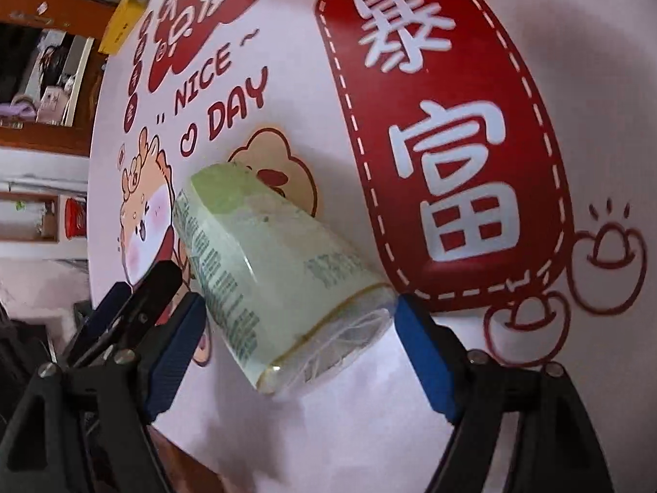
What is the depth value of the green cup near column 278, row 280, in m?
Looks like 0.099 meters.
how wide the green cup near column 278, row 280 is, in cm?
That'd be about 5.9 centimeters.
